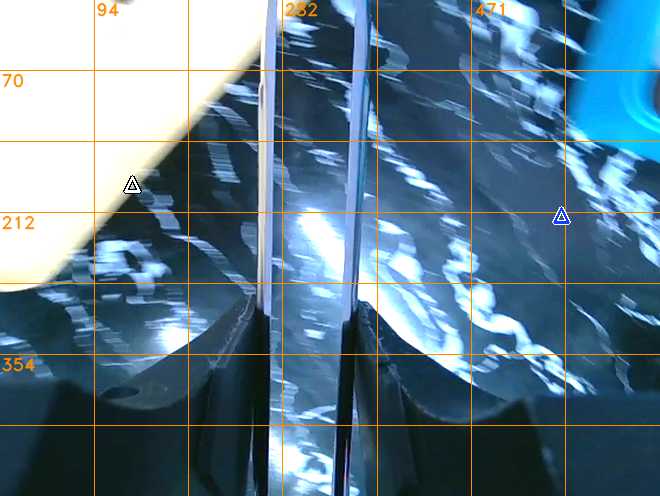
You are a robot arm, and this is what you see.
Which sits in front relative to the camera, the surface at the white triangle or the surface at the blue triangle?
the surface at the white triangle
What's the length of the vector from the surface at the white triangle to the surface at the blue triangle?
approximately 30.2 centimeters
